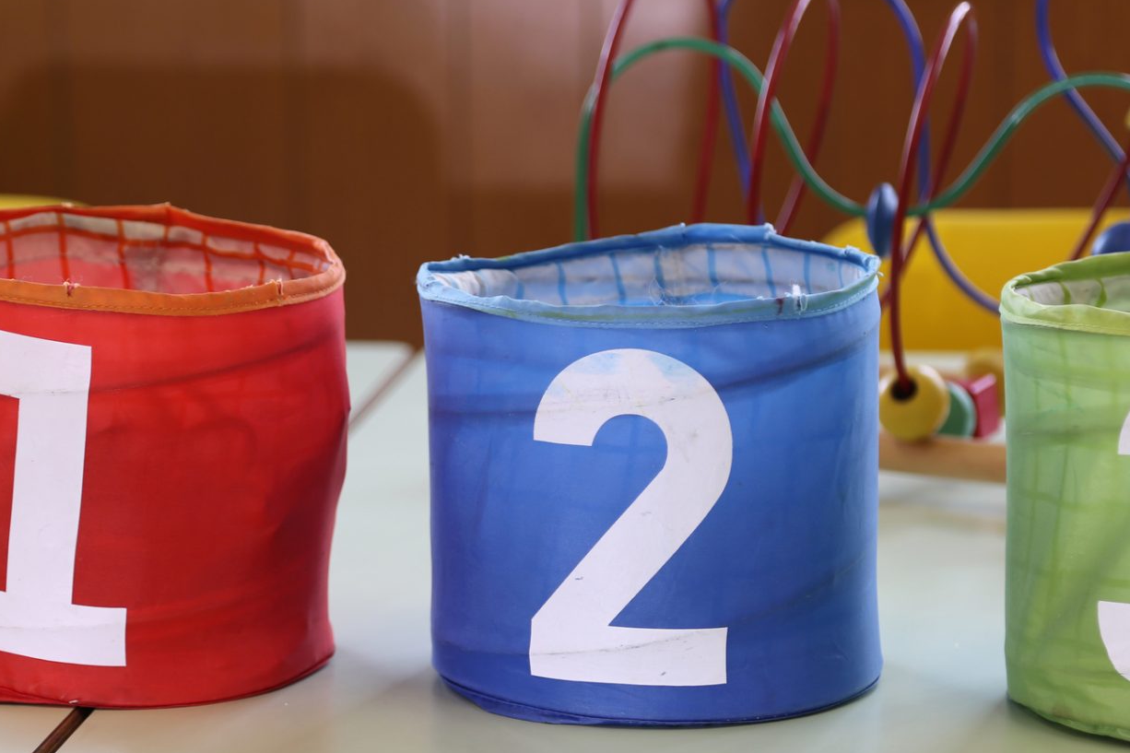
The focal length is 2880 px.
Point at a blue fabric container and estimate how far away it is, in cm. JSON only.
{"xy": [654, 476], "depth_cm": 73.7}
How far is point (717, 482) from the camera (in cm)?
74.0
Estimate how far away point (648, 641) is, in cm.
74.8
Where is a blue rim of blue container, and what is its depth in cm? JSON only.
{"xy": [662, 307], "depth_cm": 73.4}
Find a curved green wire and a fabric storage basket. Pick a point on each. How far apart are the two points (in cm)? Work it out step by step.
Curved green wire: at (794, 148), depth ~ 98.0 cm
Fabric storage basket: at (111, 452), depth ~ 75.1 cm
Offset in the image plane ~ 23.1 cm
Depth offset = 98.0 - 75.1 = 22.9 cm
Straight-line distance = sqrt(offset in the image plane**2 + depth offset**2) = sqrt(23.1**2 + 22.9**2) = 32.5 cm
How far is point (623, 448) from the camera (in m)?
0.737
